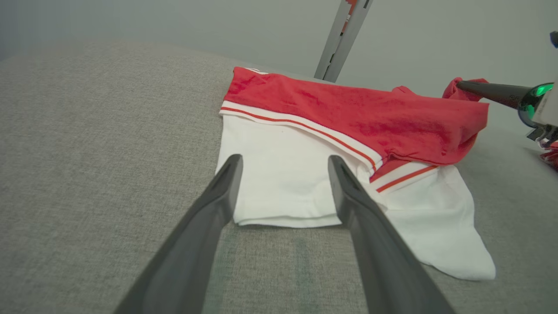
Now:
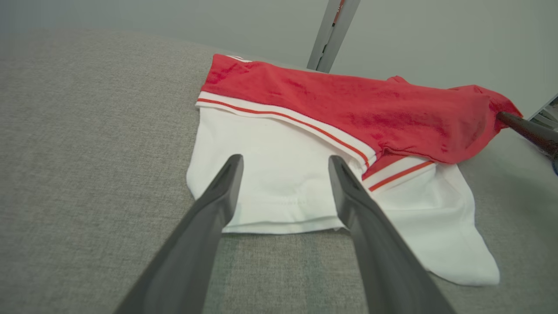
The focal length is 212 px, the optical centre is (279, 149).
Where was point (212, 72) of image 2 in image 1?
[233, 83]
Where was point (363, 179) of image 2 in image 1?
[371, 181]
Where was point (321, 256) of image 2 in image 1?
[333, 248]
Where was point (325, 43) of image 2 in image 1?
[333, 53]
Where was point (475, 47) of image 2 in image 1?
[480, 57]
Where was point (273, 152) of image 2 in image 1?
[289, 156]
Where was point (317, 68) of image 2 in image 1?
[324, 76]
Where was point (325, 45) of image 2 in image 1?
[332, 54]
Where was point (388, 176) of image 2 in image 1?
[393, 179]
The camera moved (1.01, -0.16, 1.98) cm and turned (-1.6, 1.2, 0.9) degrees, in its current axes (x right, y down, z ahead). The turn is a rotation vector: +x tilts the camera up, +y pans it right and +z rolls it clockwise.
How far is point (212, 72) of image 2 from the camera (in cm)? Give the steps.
In image 1: (233, 83)
Lens distortion: small
With the camera's turn undone = (233, 83) rotated by (1.6, -1.2, -0.9) degrees = (227, 77)
Shift in x = 227 - 212 = 15 px
Pixels from centre = 227 - 279 = -52 px
Depth = (focal length · move right - pixels from centre · move ahead) / shift = (212 · 1.01 - (-52) · 1.98) / 15 = (214.12 - (-102.96)) / 15 = 317.08 / 15 = 21.1 cm
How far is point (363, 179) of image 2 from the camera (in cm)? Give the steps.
In image 1: (371, 181)
Lens distortion: small
With the camera's turn undone = (371, 181) rotated by (1.6, -1.2, -0.9) degrees = (366, 173)
Shift in y = 173 - 179 = -6 px, too small to triangulate
Depth ≈ 16.9 cm
